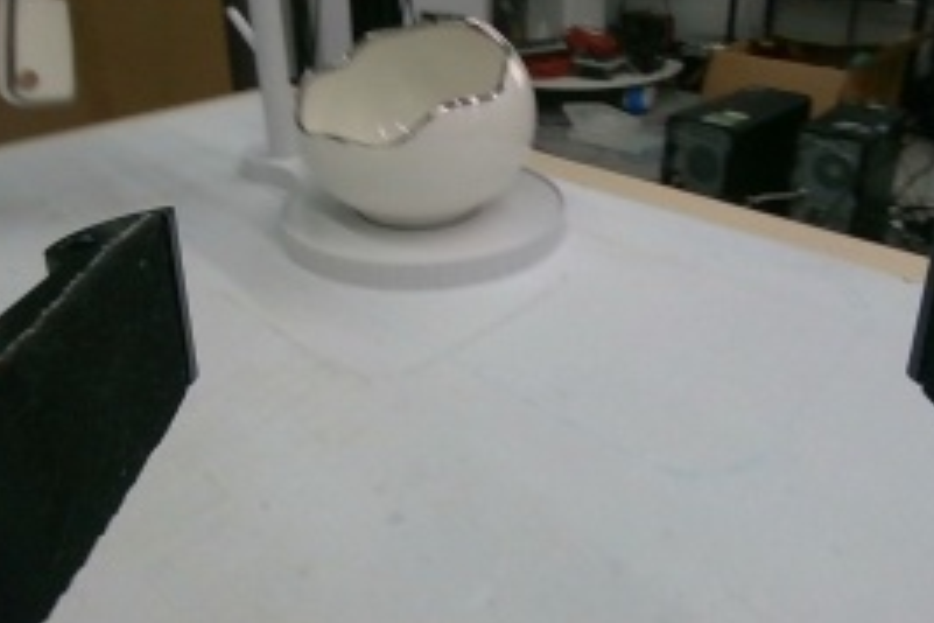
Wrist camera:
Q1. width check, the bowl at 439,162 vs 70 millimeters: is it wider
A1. Yes.

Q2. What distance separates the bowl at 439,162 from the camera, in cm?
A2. The bowl at 439,162 sits about 38 centimeters away.

